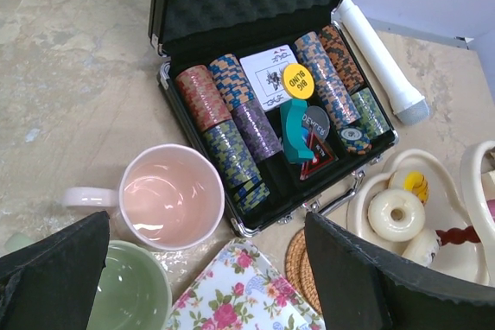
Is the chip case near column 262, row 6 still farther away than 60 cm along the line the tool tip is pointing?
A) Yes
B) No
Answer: B)
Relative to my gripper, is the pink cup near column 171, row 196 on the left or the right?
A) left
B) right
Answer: A)
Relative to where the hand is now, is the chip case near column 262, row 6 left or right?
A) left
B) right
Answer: B)
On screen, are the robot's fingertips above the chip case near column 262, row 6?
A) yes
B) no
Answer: B)
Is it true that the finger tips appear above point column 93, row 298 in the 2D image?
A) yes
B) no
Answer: A)
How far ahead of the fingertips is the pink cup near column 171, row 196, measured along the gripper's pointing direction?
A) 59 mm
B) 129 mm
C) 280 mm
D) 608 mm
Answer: B)
